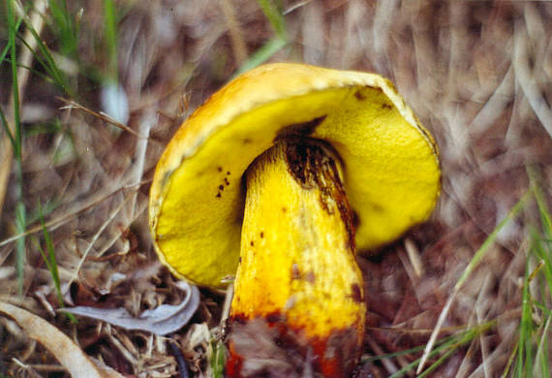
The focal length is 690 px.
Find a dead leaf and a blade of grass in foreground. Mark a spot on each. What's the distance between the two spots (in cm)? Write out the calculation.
Dead leaf: pixel (147, 317), depth ≈ 20.3 cm
Blade of grass in foreground: pixel (467, 274), depth ≈ 18.7 cm
Offset in the image plane ≈ 9.0 cm
Depth offset = 20.3 − 18.7 = 1.6 cm
Total distance = √(offset in the image plane² + depth offset²) = √(9.0² + 1.6²) = 9.1 cm
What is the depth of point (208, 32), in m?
0.244
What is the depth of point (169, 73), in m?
0.242
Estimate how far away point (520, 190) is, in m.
0.208
